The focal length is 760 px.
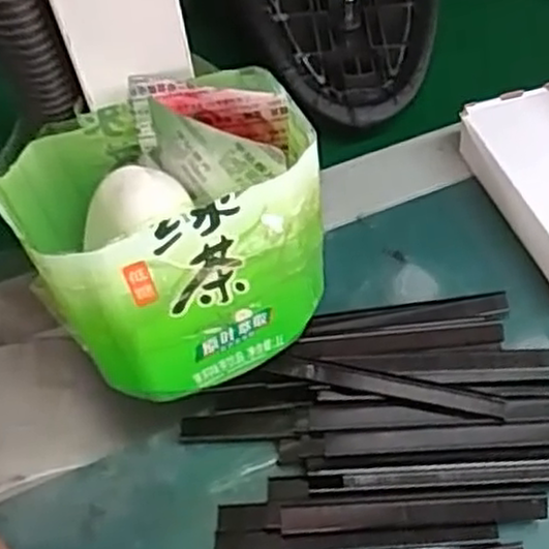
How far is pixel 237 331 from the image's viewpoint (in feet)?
0.979

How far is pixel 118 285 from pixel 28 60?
0.280ft

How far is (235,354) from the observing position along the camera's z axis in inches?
12.08

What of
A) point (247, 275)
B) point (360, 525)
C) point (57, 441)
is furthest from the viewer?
point (57, 441)

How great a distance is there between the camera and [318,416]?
33.7cm

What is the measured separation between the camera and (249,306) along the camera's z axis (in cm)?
29.3

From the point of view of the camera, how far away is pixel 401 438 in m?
0.326

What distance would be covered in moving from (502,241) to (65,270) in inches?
9.40

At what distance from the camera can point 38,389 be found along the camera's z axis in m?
0.363

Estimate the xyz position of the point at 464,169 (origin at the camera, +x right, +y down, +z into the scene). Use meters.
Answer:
(0.110, -0.061, 0.428)

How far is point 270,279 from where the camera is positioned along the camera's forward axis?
28.9 cm

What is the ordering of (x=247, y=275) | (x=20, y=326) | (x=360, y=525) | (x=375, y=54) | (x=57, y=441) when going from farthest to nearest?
(x=375, y=54) > (x=20, y=326) > (x=57, y=441) > (x=360, y=525) > (x=247, y=275)

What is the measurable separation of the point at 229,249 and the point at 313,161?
0.139 ft

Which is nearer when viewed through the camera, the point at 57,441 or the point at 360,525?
the point at 360,525

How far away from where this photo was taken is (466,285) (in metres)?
0.380

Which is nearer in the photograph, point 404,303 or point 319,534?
point 319,534

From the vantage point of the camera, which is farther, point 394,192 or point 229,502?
point 394,192

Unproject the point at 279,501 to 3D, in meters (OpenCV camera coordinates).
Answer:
(0.003, 0.096, 0.323)

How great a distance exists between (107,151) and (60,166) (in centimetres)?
1.8

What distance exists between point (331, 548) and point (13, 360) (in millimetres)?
171

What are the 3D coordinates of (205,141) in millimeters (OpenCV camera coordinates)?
(-23, -46, 270)

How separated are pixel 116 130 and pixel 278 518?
16.9cm

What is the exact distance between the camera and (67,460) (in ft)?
1.139
